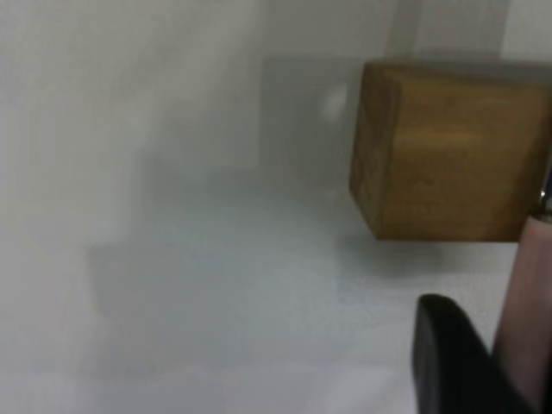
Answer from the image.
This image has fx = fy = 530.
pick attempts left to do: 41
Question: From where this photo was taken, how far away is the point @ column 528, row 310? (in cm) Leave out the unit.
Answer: 9.7

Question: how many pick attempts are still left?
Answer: 41 pick attempts

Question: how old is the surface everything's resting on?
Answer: i can't tell its age from a photo.

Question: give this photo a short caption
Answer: wooden block on a pale surface

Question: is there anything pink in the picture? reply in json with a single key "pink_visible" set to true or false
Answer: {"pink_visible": true}

